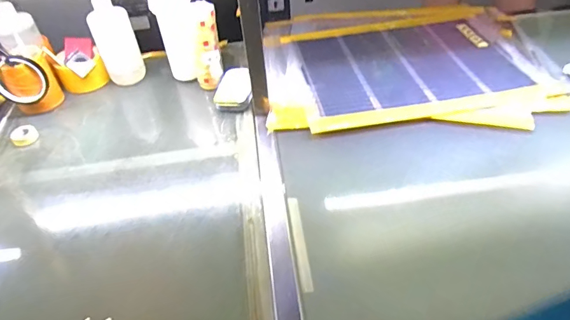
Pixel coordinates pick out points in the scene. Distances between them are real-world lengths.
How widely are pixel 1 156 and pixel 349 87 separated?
597 millimetres

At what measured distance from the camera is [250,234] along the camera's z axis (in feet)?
1.84

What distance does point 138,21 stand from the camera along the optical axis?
2.684 ft

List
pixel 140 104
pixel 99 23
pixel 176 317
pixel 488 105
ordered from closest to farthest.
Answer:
pixel 176 317
pixel 488 105
pixel 99 23
pixel 140 104

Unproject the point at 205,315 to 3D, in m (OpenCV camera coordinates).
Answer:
(-0.091, 0.179, 0.483)

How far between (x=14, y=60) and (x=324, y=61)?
55.1 cm

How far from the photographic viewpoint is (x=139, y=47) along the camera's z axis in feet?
2.76

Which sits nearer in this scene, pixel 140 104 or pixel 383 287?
pixel 383 287

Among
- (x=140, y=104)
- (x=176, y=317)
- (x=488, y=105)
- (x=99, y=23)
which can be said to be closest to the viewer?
(x=176, y=317)

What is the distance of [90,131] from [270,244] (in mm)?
500

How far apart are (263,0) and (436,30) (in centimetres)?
95.6

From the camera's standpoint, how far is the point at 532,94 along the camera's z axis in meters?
0.70

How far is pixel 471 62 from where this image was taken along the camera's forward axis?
0.81m

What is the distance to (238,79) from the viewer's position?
30.98 inches

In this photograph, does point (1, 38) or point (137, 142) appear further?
point (137, 142)

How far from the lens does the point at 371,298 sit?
51.0cm

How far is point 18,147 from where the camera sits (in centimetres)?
69.3

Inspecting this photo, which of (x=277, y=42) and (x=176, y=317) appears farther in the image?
(x=277, y=42)

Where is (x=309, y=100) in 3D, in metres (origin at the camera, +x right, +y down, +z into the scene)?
(0.044, -0.108, 0.759)

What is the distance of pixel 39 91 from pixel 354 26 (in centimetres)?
65.1

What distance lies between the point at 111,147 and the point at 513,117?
2.466 ft

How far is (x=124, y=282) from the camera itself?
1.694 ft

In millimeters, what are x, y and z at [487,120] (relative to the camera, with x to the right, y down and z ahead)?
(334, -66, 694)
